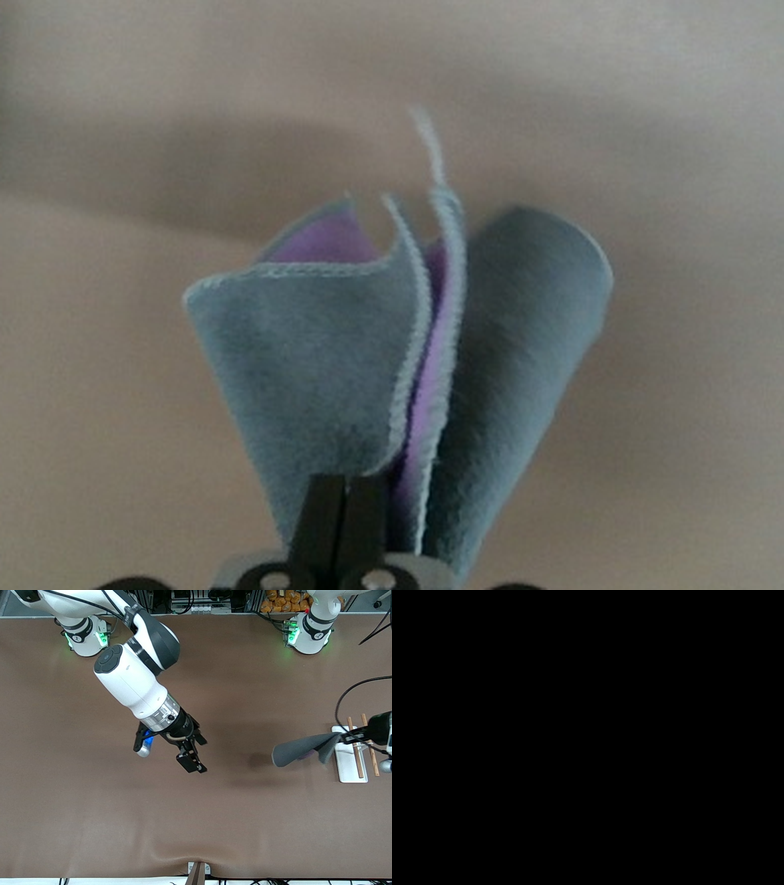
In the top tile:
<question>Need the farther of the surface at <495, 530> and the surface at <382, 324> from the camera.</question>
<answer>The surface at <495, 530></answer>
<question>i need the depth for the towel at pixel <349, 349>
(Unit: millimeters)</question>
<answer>189 millimeters</answer>
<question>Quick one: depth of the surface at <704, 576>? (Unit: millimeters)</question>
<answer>686 millimeters</answer>
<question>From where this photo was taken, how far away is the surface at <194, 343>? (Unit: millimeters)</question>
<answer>499 millimeters</answer>
